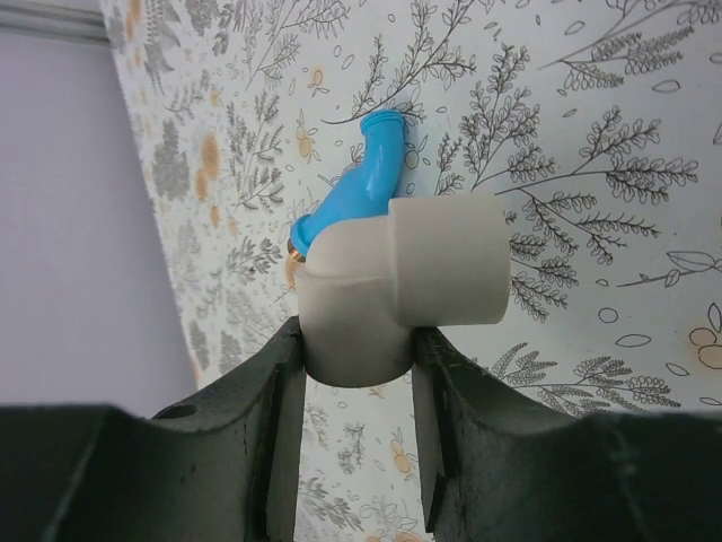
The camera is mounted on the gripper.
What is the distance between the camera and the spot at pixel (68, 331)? About 534mm.
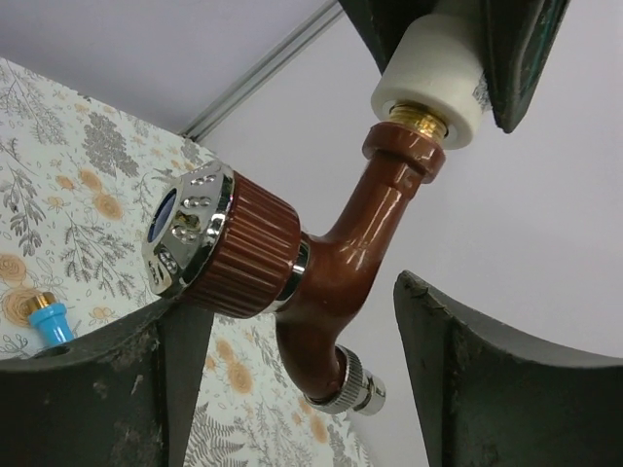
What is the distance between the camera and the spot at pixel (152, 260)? About 99mm.
